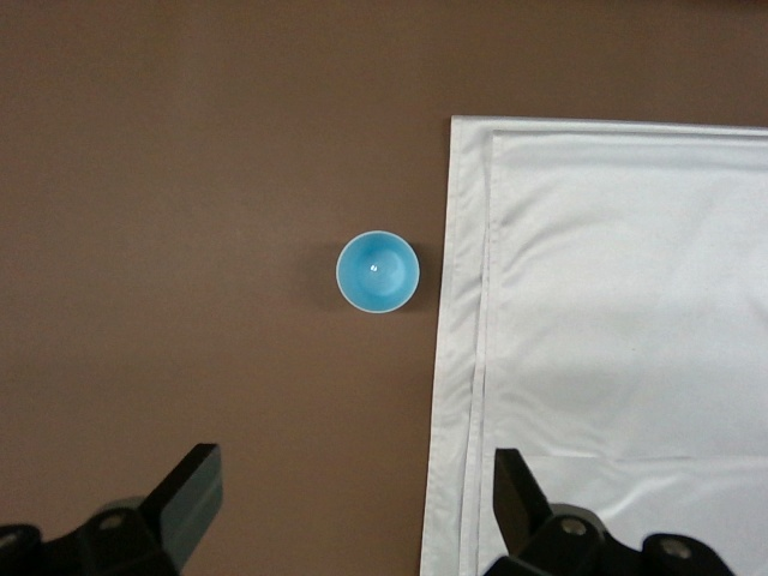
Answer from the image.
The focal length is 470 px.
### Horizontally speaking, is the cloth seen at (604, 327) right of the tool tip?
Yes.

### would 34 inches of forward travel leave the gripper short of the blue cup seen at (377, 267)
No.

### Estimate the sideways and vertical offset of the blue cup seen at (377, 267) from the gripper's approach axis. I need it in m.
0.002 meters left, then 0.060 meters up.

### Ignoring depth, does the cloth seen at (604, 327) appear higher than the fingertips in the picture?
Yes.

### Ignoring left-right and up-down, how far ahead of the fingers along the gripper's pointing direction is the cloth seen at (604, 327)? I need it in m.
Approximately 0.345 meters.

